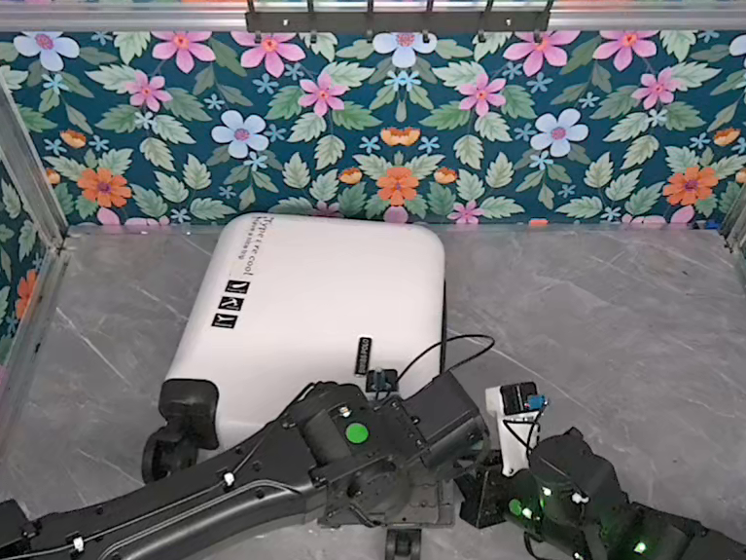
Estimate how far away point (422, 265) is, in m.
0.913
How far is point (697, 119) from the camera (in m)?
1.097
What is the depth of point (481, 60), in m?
1.020
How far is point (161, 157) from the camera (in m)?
1.141
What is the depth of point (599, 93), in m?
1.059
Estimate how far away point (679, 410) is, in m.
1.006
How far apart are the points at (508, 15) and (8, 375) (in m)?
0.898
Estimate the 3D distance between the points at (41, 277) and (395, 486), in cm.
91.1
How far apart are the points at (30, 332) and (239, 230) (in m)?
0.438
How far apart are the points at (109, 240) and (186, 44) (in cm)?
39.4
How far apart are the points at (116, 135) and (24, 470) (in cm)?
51.3
